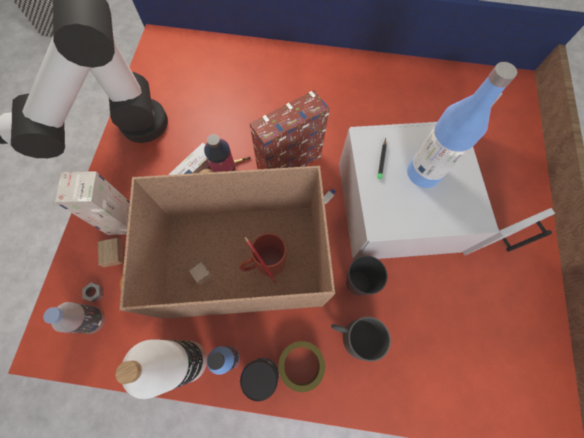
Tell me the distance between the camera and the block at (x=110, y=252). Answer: 82.1 cm
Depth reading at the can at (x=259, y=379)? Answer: 65.7 cm
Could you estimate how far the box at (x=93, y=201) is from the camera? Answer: 67.9 cm
